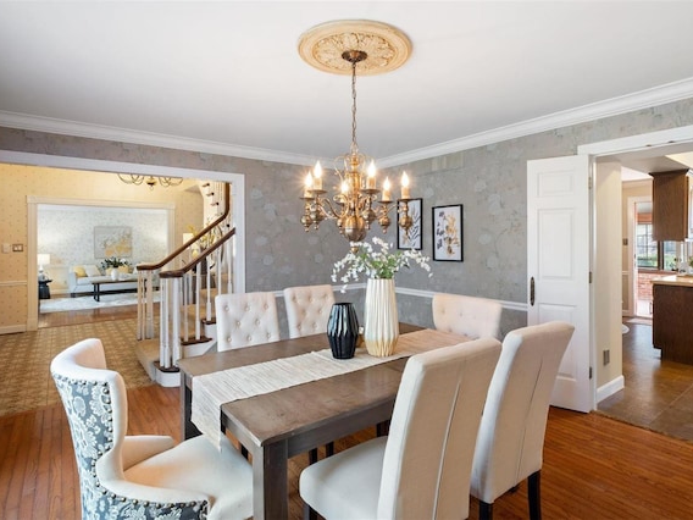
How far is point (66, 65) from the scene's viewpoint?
227 cm

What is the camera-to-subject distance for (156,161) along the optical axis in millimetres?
3715

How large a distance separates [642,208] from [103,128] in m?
8.38

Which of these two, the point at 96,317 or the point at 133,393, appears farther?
the point at 96,317

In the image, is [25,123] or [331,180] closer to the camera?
[25,123]

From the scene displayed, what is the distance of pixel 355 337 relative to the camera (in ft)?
6.80

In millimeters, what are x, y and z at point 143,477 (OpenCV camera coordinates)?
(-795, 853, 1556)

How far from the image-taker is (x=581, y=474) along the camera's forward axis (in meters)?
2.27

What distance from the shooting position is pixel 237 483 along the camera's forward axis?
1527 mm

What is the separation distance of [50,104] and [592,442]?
450cm

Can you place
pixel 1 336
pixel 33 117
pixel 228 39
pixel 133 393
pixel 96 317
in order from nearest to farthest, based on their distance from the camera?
pixel 228 39, pixel 33 117, pixel 133 393, pixel 1 336, pixel 96 317

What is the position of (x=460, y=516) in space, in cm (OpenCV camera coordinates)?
(44, 98, 147)

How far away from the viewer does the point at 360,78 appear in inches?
96.5

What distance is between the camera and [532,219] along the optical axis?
10.7 feet

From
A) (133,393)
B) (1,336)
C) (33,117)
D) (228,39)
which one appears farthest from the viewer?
(1,336)

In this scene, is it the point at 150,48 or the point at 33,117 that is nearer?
the point at 150,48

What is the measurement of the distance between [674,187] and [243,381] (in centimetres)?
561

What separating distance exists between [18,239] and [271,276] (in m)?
4.78

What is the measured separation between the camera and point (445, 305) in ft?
9.39

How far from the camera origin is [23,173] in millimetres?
6460

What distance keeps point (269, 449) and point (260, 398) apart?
289 millimetres

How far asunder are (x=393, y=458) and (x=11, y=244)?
737 centimetres

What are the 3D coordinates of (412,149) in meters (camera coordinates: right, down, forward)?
(0.73, -1.21, 4.26)
